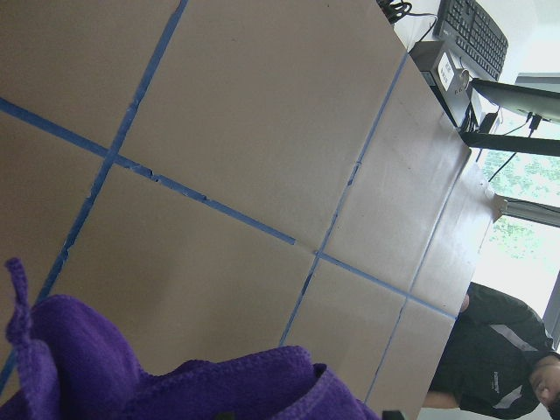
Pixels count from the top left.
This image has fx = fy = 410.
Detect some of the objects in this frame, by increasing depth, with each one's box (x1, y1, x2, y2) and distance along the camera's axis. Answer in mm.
- black monitor: [460, 79, 560, 157]; 868 mm
- black keyboard: [434, 0, 508, 80]; 1067 mm

